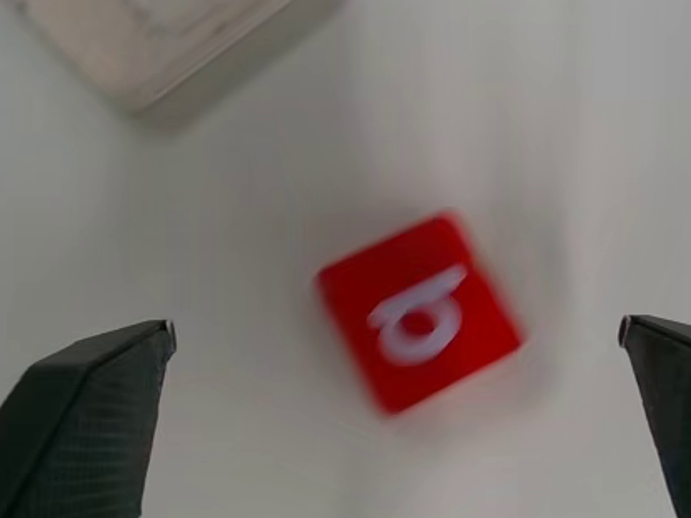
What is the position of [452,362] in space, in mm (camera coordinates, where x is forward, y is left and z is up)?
(124, -20, -20)

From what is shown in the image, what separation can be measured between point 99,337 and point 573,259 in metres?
0.093

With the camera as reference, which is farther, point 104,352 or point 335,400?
point 335,400

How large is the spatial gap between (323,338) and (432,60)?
69 millimetres

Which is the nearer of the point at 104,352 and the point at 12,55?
the point at 104,352

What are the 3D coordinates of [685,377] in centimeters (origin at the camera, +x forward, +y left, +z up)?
(8.3, -4.5, -1.5)

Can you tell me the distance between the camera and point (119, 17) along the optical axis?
15.5cm

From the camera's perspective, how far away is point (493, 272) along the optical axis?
0.134 m

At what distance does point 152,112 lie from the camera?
0.148 meters

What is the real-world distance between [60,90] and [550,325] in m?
0.118

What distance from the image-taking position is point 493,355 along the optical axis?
0.125m

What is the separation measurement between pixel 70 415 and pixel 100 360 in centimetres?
1.1

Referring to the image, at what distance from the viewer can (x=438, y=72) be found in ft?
0.493

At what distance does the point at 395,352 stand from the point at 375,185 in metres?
0.037

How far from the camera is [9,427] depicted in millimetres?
66

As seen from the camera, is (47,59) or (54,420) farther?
(47,59)

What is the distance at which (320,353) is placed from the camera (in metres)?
0.129

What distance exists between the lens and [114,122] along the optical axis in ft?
0.484

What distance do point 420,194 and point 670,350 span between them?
65mm

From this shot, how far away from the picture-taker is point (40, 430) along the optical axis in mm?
65

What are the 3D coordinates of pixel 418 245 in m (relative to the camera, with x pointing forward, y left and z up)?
(0.133, -0.015, 0.003)
